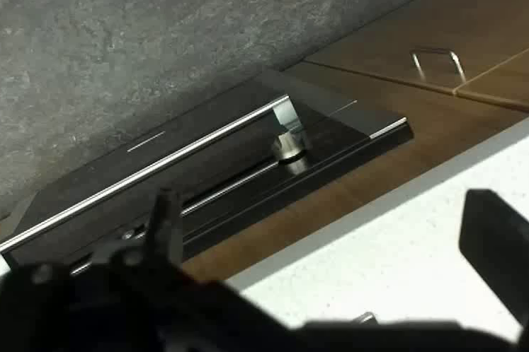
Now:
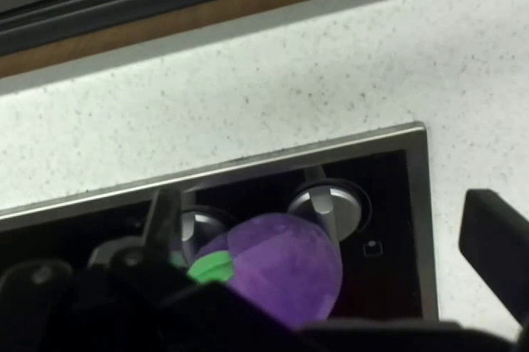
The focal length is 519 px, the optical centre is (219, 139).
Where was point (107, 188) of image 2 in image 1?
out of view
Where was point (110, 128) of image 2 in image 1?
out of view
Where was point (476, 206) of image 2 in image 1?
on the gripper
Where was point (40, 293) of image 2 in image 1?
on the gripper
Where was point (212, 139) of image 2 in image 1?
out of view
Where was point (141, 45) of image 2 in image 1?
hidden
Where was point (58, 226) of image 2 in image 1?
out of view
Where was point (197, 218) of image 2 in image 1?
out of view
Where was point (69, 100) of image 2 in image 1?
out of view
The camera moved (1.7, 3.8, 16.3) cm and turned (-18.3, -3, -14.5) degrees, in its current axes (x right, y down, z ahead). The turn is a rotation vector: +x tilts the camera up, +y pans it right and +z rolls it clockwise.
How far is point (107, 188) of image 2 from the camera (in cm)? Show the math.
In image 1: out of view, so can't triangulate
Estimated depth ≈ 28.6 cm
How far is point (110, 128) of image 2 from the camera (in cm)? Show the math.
In image 1: out of view, so can't triangulate
Estimated depth ≈ 26.7 cm
